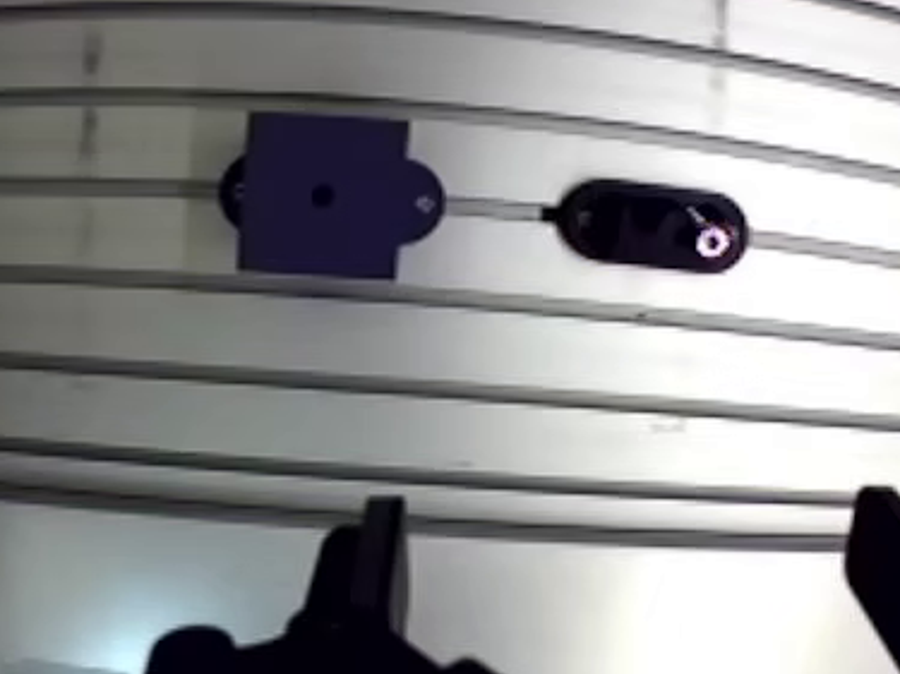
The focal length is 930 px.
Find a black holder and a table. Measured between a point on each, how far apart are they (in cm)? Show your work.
Black holder: pixel (622, 221), depth: about 47.9 cm
Table: pixel (490, 442), depth: about 51.2 cm
Offset across the image: about 13.7 cm
Depth offset = 51.2 - 47.9 = 3.3 cm
Total distance = sqrt(offset across the image^2 + depth offset^2) = sqrt(13.7^2 + 3.3^2) = 14.1 cm
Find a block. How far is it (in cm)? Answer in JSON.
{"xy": [378, 221], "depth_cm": 41.3}
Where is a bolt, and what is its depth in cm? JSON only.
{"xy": [716, 241], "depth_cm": 44.9}
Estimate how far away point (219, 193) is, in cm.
46.3
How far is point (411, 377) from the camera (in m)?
0.501
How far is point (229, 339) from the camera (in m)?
0.489
